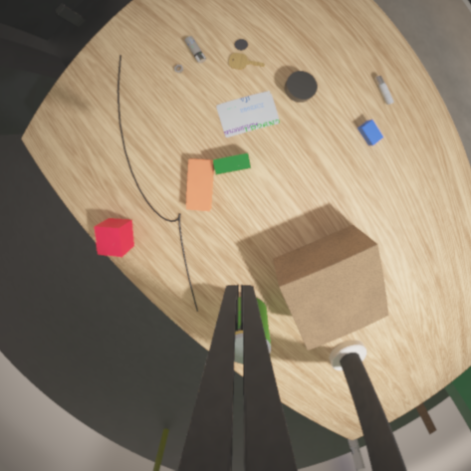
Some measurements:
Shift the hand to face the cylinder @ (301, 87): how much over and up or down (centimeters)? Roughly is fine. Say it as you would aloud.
nine centimetres right and seventeen centimetres up

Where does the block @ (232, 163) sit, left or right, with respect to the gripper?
left

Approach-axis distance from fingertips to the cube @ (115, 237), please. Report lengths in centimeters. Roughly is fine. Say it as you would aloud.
twenty-three centimetres

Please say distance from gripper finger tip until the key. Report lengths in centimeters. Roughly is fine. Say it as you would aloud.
thirty-four centimetres

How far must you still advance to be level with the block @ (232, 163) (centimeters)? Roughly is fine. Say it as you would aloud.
twenty-four centimetres

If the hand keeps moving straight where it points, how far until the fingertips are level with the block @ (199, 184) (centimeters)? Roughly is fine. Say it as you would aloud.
twenty-five centimetres

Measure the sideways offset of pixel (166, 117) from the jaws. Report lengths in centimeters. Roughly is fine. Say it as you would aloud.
twelve centimetres left

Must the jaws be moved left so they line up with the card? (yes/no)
no

